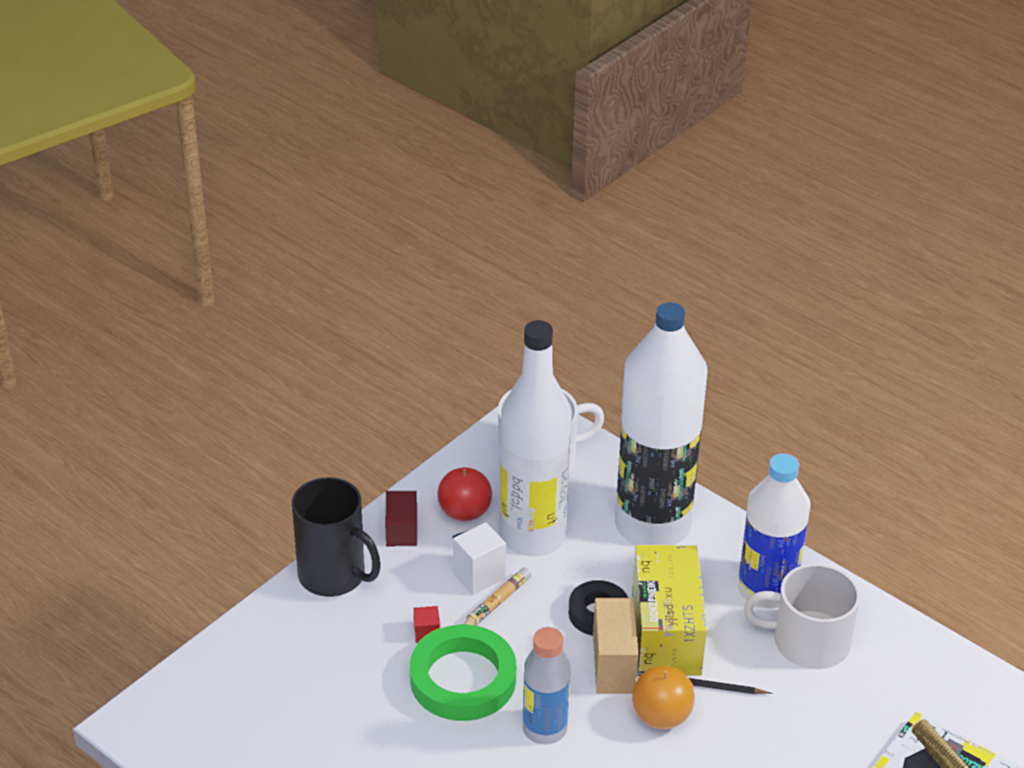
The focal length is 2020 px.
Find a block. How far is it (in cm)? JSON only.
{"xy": [479, 558], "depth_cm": 219.6}
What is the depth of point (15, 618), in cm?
300.1
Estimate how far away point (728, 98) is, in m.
4.05
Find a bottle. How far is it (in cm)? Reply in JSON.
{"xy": [546, 688], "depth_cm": 201.7}
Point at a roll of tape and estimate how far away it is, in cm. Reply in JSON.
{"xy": [463, 701], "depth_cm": 208.6}
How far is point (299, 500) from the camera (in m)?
2.20
